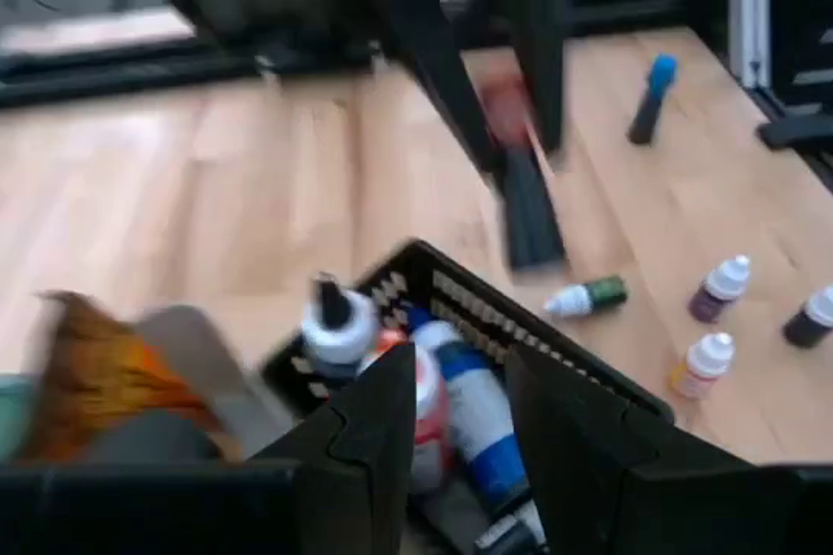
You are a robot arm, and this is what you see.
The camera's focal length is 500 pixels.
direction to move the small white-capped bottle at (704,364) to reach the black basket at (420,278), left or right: left
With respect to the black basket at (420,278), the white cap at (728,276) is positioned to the right in the frame.
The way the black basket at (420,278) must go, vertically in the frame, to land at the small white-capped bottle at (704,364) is down.
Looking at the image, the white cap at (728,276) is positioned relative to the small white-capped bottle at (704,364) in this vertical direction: up.
